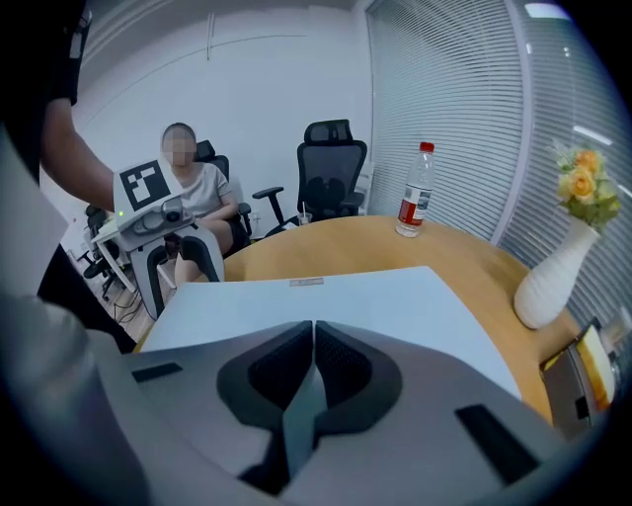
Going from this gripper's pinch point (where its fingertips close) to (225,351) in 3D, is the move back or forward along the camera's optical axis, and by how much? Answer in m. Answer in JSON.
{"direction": "back", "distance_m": 0.051}

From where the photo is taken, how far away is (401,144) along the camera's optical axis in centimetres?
80.0

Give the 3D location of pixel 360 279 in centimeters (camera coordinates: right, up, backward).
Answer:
(4.6, -3.3, -15.6)

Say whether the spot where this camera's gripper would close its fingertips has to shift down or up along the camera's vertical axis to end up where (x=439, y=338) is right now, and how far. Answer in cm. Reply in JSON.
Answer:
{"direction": "down", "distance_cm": 3.2}

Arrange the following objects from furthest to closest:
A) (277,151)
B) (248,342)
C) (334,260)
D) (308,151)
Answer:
1. (277,151)
2. (308,151)
3. (334,260)
4. (248,342)

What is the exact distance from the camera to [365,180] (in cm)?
126.7

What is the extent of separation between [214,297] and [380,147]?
1374 millimetres

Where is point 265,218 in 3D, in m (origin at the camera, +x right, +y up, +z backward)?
(-0.578, 0.322, -1.548)

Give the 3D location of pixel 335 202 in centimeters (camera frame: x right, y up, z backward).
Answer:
(12.3, 34.1, -106.0)

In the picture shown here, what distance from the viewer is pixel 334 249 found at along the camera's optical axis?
12.50 inches

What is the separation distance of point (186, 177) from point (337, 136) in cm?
94.2

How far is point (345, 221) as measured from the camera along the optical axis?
1.411 ft

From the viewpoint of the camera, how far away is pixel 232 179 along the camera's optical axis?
1241mm

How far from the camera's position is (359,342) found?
2.85 inches

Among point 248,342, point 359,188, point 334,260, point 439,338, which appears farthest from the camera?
point 359,188

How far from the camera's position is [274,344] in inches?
2.72

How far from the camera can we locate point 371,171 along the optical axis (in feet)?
3.849

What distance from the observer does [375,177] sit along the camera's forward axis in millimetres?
1182

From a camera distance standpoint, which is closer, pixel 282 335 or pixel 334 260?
pixel 282 335

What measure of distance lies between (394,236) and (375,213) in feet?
3.405

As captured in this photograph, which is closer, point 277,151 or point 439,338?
point 439,338

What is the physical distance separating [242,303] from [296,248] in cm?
19.5

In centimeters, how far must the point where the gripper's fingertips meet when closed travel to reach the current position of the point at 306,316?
2.5

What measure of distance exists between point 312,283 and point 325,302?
1.02 inches

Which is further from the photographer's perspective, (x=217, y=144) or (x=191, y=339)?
(x=217, y=144)

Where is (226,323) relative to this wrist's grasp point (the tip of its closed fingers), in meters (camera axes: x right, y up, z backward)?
(-0.083, -0.021, -0.017)

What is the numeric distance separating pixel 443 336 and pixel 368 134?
1499 millimetres
